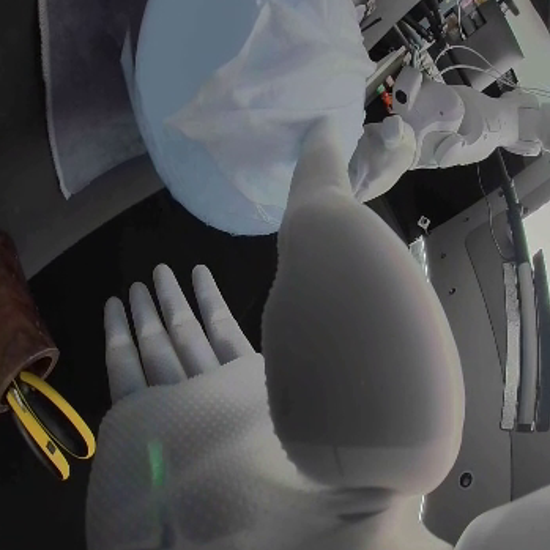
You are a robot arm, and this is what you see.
Tell me the distance from the viewpoint to the spot at pixel [114, 155]. Give it in inches. Tell me briefly.
It's 6.8 inches away.

How far into the scene is the spot at pixel [446, 125], counting from the camera? Give it in inches. Tell me briefly.
Estimated at 7.2 inches.

Relative to the camera, is the spot at pixel [106, 112] nearer than the spot at pixel [122, 153]? Return a boolean.
true

